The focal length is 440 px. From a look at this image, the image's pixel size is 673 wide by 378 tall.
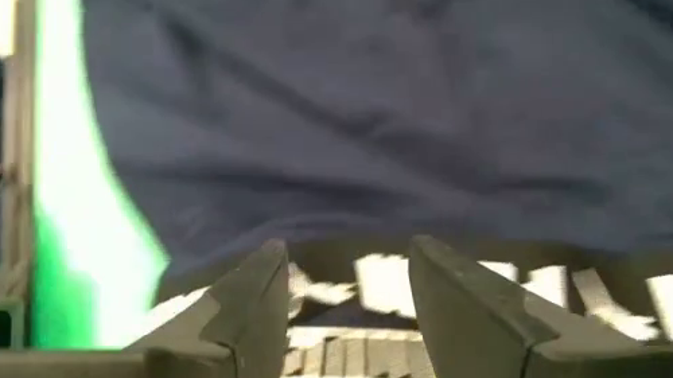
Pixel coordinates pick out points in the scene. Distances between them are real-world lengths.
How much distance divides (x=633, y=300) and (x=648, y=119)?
0.080m

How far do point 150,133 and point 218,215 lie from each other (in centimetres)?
6.6

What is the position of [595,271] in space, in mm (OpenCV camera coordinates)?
(109, 35, 191)

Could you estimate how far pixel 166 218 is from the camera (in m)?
0.228

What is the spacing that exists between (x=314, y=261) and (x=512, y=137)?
10.9cm

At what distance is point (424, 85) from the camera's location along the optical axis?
21.8cm

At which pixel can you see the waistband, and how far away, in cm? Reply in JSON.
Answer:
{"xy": [385, 283], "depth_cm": 20.4}

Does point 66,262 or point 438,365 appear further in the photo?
point 66,262

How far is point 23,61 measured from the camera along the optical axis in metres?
0.263

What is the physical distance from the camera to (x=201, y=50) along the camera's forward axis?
0.801ft

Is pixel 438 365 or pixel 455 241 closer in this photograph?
pixel 438 365

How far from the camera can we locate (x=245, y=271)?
3.27 inches

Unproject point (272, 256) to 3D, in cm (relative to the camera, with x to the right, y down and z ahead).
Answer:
(-1.4, 1.4, 9.1)

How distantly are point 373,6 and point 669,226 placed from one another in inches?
6.57

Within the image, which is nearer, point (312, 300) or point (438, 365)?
point (438, 365)

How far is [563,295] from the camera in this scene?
187 millimetres

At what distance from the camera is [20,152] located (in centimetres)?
25.3

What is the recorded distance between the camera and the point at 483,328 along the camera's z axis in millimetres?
71
